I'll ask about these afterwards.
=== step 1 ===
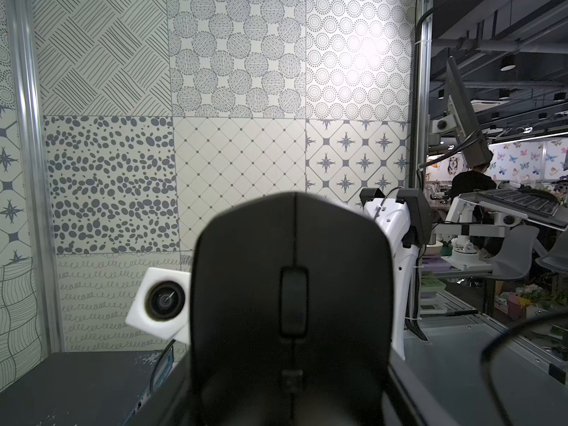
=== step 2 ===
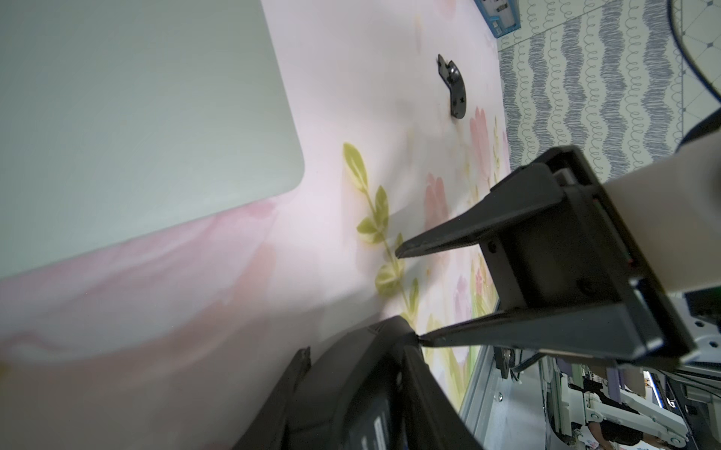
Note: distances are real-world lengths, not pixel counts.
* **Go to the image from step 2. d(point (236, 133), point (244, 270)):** 4.1 cm
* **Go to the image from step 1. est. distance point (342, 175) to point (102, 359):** 75.4 cm
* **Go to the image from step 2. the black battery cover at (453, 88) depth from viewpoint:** 26.1 cm
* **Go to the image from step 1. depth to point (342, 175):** 69.9 cm
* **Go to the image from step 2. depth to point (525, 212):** 11.9 cm
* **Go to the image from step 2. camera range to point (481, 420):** 27.0 cm
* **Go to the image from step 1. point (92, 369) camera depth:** 56.2 cm
